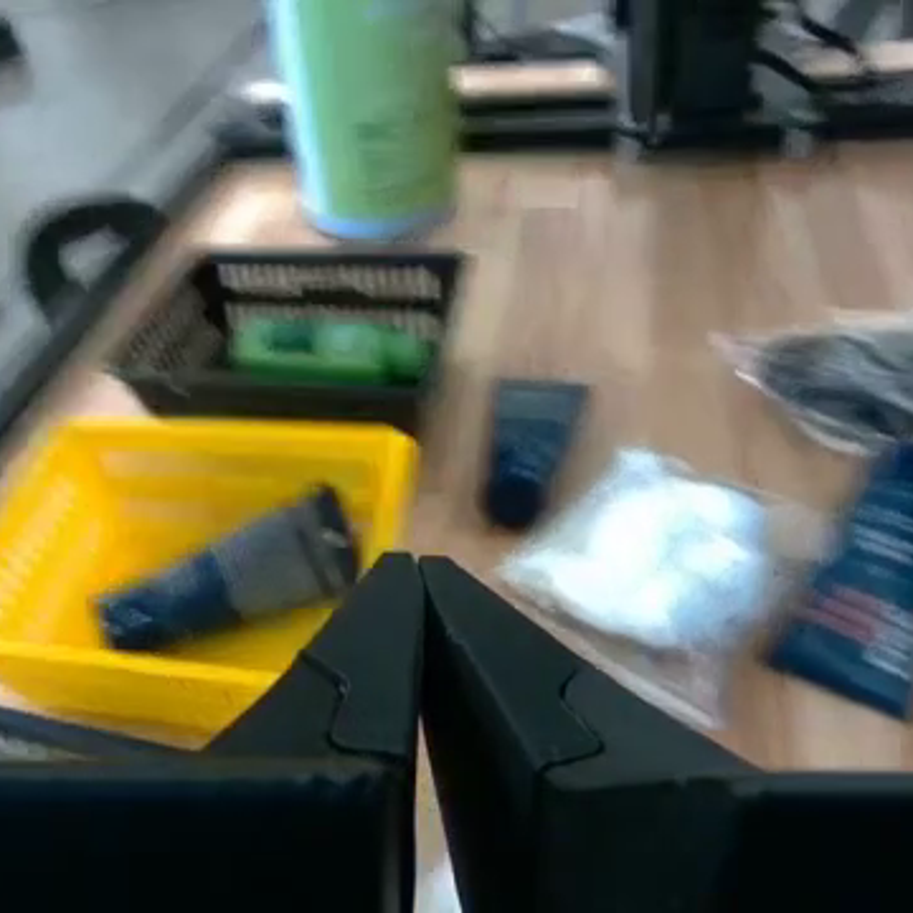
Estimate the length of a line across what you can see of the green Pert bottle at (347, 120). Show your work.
Actual span ≈ 10.5 cm
Opposite edges: (287, 120), (457, 120)
Apparent span = 457 − 287 = 170 px
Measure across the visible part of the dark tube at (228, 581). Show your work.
Actual span ≈ 3.2 cm
Opposite edges: (210, 545), (248, 620)
Apparent span = √((248 − 210)² + (620 − 545)²) = 84 px
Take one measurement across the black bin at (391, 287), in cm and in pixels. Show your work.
Actual span ≈ 15.2 cm
Opposite edges: (144, 321), (445, 343)
Apparent span = √((445 − 144)² + (343 − 321)²) = 302 px
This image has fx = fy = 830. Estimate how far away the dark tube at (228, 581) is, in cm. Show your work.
Depth = focal length × actual span ÷ apparent span = 830 × 3.2 ÷ 84 = 31.6 cm
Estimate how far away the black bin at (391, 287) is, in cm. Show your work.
Depth = focal length × actual span ÷ apparent span = 830 × 15.2 ÷ 302 = 41.8 cm
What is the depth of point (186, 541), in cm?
35.9
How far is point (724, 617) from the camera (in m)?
0.28
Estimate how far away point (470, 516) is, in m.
0.35
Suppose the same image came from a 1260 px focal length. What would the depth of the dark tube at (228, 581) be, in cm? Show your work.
Depth = focal length × actual span ÷ apparent span = 1260 × 3.2 ÷ 84 = 48.0 cm
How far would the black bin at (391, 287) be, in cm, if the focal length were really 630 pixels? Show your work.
Depth = focal length × actual span ÷ apparent span = 630 × 15.2 ÷ 302 = 31.7 cm
